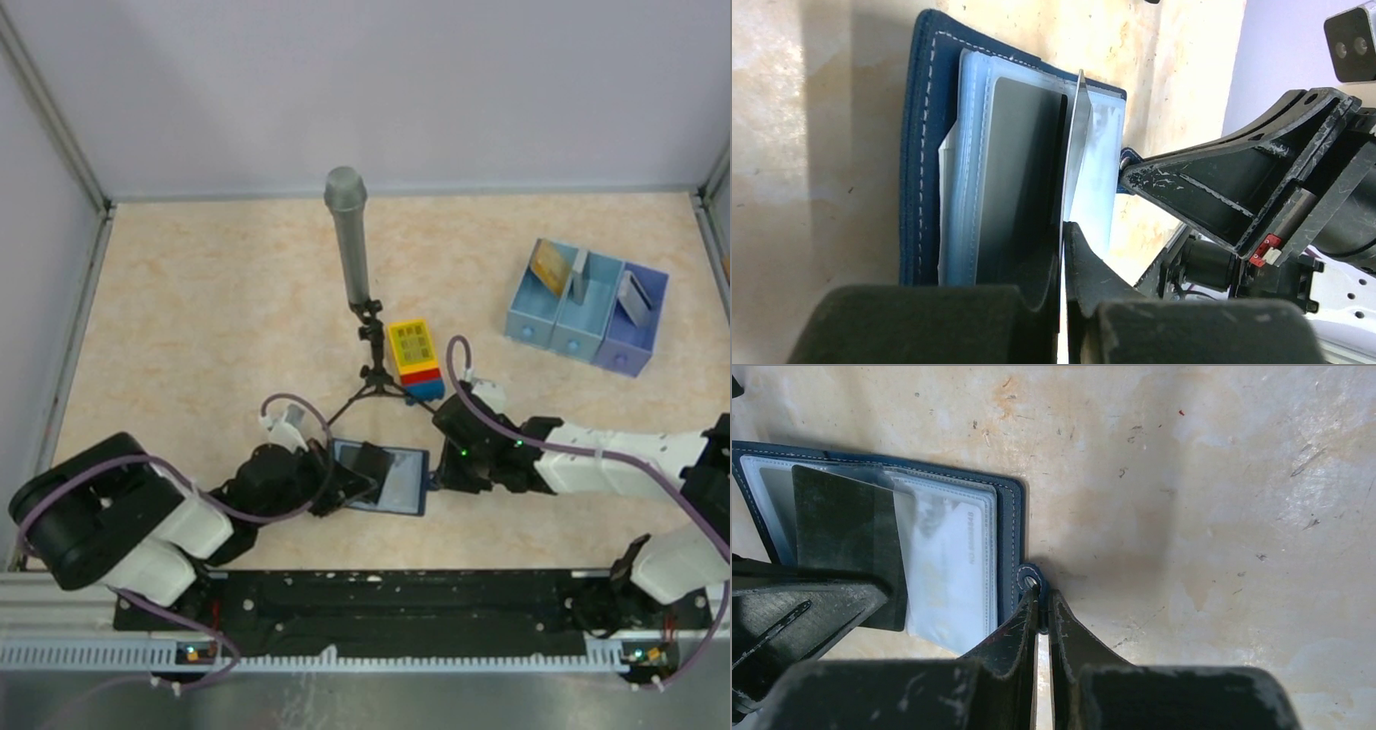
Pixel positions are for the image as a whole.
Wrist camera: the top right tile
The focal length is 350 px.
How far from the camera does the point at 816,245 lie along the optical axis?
79mm

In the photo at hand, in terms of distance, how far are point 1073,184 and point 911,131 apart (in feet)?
0.269

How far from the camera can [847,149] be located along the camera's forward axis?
0.263 feet

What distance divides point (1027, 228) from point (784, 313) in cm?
7.1

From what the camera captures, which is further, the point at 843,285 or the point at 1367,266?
the point at 1367,266

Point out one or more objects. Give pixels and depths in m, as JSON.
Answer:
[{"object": "thin card", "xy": [1075, 131], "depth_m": 0.146}]

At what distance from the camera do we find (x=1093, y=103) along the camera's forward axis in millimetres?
162

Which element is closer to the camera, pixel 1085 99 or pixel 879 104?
pixel 879 104

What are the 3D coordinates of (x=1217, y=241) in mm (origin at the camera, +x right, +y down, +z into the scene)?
(98, 36, 205)

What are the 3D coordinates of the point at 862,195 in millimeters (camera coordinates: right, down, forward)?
(-47, 3, 85)

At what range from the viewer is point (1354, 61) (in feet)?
0.647

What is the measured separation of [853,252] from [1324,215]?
0.210m

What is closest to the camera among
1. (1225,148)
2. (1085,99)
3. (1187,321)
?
(1187,321)

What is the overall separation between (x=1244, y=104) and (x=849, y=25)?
72.4cm

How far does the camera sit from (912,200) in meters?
0.088

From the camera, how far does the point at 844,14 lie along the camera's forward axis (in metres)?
0.074

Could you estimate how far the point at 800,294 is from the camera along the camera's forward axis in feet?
0.255

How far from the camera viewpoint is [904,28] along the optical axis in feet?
0.282
